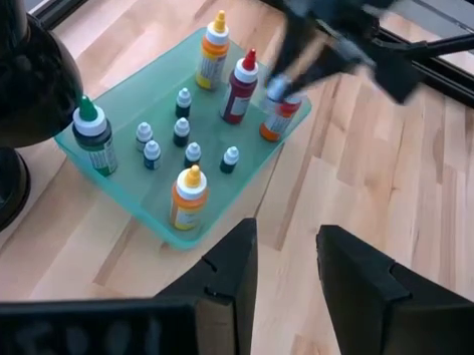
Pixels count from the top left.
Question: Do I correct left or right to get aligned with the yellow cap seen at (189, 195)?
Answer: left

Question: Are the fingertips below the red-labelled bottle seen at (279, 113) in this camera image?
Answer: yes

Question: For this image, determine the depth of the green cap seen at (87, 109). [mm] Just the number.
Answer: 291

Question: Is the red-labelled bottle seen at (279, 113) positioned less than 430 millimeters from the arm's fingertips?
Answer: yes

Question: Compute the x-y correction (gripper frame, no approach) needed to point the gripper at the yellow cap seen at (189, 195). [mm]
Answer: 77 to the left; 61 down

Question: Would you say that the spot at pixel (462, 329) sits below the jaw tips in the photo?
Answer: yes

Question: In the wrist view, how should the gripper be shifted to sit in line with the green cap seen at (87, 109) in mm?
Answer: 167 to the left; 14 up

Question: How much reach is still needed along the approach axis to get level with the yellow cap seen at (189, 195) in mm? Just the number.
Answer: 176

